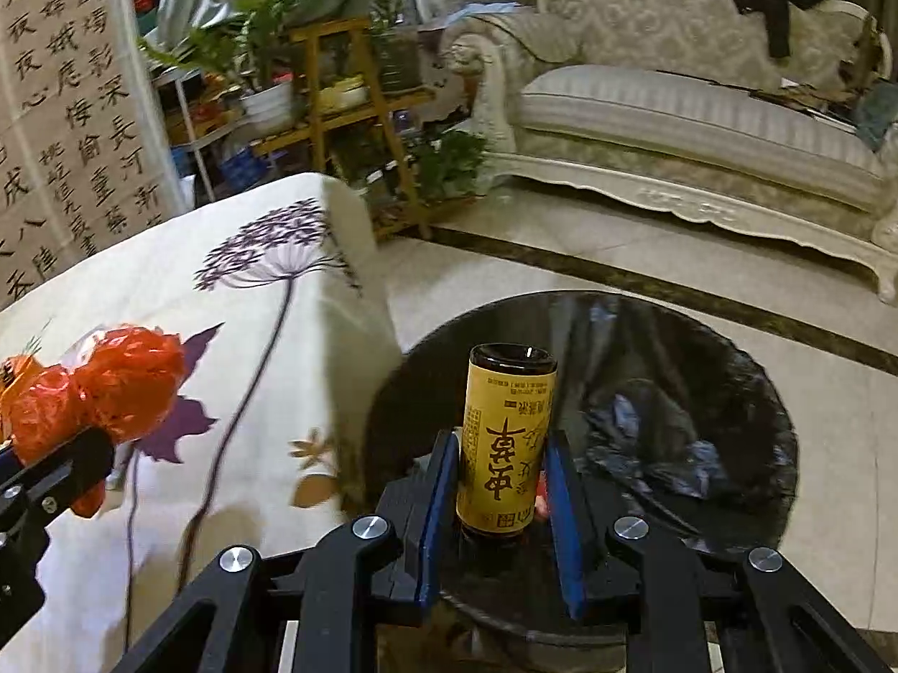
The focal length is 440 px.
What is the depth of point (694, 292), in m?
1.21
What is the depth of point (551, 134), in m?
1.41
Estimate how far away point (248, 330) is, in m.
0.23
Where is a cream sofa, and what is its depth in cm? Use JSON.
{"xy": [717, 123], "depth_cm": 111.1}
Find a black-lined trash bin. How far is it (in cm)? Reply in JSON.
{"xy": [681, 439], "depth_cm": 32.3}
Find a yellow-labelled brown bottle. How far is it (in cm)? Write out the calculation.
Pixel: (505, 439)
Edge pixels: (460, 435), (545, 444)
Size in the image = sqrt((545 - 460)**2 + (444 - 435)**2) = 85 px
True size ~ 2.2 cm
Distance = focal length * true size / size in the image = 440 * 2.2 / 85 = 11.4 cm
